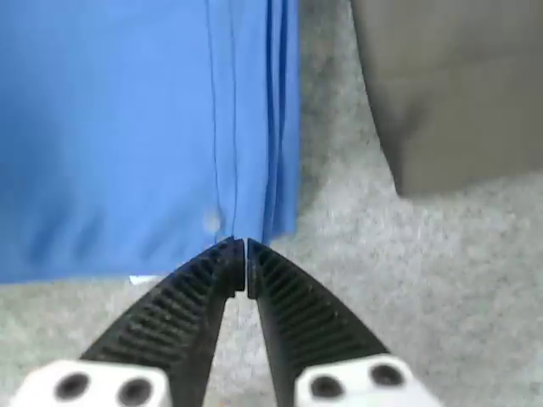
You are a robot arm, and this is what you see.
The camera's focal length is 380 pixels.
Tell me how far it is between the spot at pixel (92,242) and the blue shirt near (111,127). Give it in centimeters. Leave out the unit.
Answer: 4.8
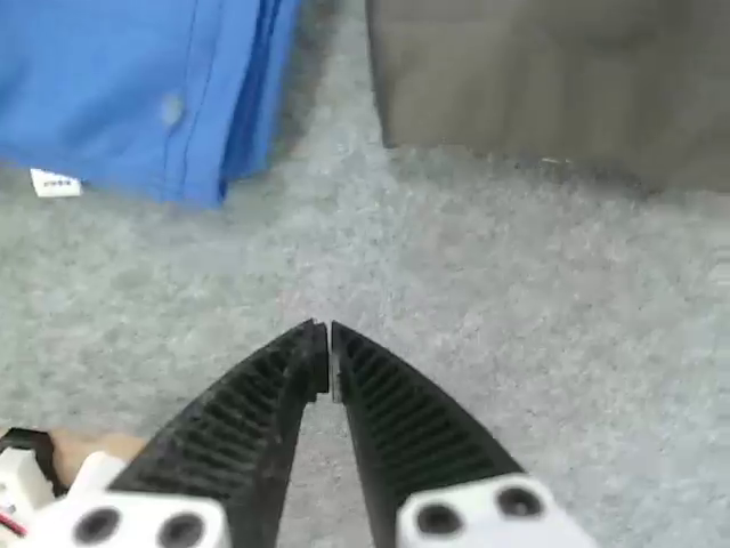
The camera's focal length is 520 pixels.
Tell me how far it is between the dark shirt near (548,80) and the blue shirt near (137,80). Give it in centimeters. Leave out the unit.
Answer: 13.7
